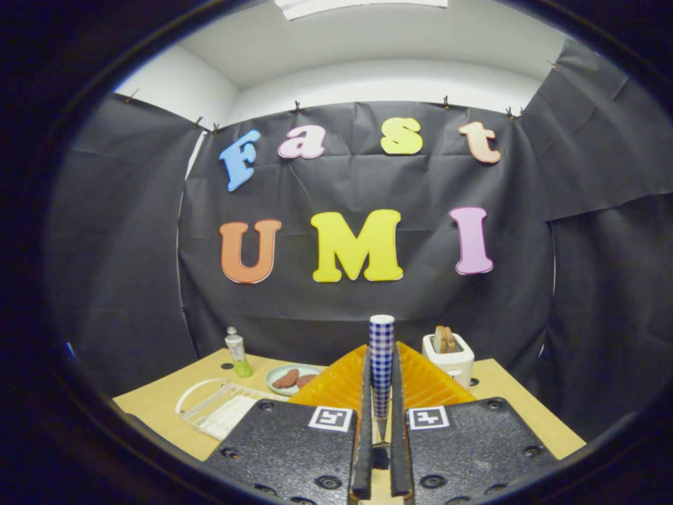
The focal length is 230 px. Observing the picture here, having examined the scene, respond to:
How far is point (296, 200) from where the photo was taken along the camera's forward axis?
92.8 centimetres

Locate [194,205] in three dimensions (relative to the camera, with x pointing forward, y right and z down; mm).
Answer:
(971, -753, -272)

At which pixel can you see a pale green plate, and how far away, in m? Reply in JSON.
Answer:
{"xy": [294, 378], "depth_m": 0.630}

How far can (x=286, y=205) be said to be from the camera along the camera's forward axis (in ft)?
3.064

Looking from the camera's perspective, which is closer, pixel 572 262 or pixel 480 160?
pixel 572 262

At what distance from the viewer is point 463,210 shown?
79.7 cm

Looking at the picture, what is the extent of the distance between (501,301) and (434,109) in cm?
114.1

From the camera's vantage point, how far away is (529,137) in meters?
0.664

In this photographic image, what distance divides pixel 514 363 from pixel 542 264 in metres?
0.563

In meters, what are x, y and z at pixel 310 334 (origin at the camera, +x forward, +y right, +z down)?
(0.871, -0.121, 0.379)

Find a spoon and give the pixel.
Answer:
[382,351]

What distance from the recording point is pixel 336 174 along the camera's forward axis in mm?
909

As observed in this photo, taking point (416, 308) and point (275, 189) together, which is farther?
point (275, 189)

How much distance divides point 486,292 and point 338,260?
2.044 feet

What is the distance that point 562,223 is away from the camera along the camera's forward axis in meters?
0.569

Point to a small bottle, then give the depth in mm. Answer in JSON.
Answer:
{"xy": [237, 353], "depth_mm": 628}

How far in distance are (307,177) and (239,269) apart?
54.3 cm

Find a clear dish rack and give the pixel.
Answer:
(216, 408)

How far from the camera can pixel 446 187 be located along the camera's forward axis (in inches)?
32.21

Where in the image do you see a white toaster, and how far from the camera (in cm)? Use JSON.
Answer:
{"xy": [449, 357], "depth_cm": 45.8}

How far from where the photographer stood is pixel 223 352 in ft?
2.781

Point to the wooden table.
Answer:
(159, 399)
